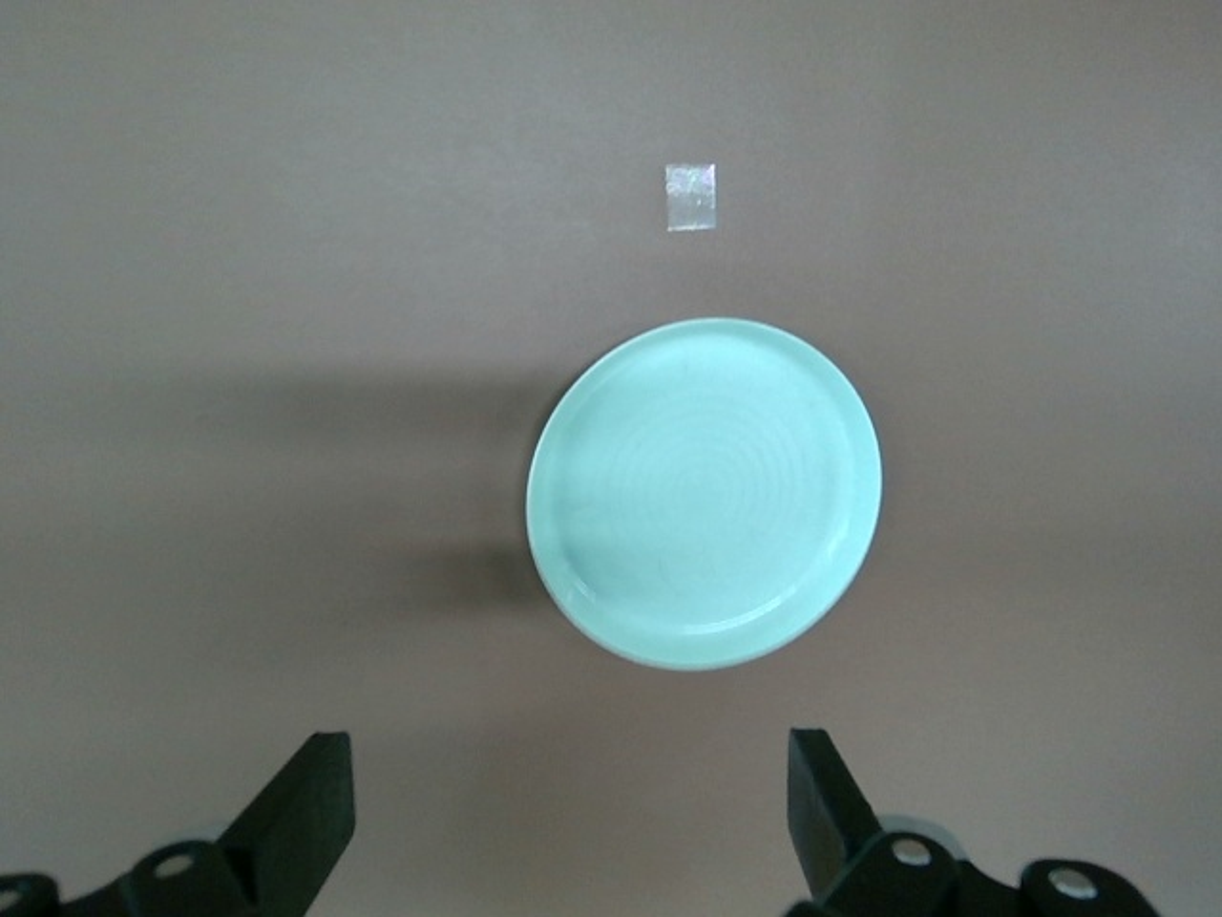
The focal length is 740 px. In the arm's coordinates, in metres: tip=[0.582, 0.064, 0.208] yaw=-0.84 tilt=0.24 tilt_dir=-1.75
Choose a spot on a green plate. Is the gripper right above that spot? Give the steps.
Green plate: pixel (705, 493)
Going straight down, the gripper lands at: (531, 481)
Gap right in the image ≈ 0.090 m
Gap up in the image ≈ -0.015 m
Image right, in the arm's axes = (cos(yaw), sin(yaw)) = (cos(-0.84), sin(-0.84)) = (0.667, -0.745)
Image up, in the arm's axes = (-sin(yaw), cos(yaw)) = (0.745, 0.667)
Move = gap right × image right + gap up × image up = 0.090 × (0.667, -0.745) + (-0.015) × (0.745, 0.667) = (0.049, -0.077) m
Target = tip + move = (0.582, 0.064) + (0.049, -0.077) = (0.631, -0.013) m
Length of the move = √(0.049² + (-0.077)²) = 0.091 m
Lined up (within 0.02 m)? 0.091 ≥ 0.02, so no
